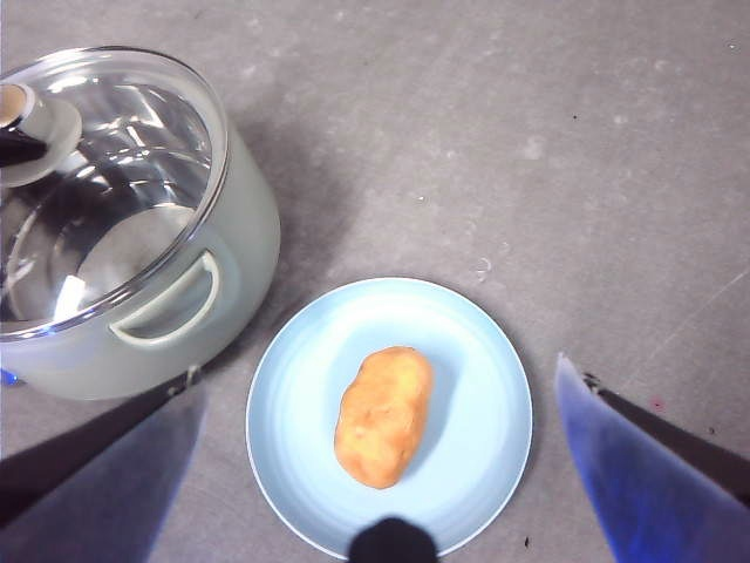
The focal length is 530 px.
The lateral correction needed for the plate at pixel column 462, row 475 is to the right.
From the end effector fingertips to the lumpy oval orange-brown potato it is 0.211 metres.
To line the gripper up with the plate in its own frame, it must move 0.184 metres down.
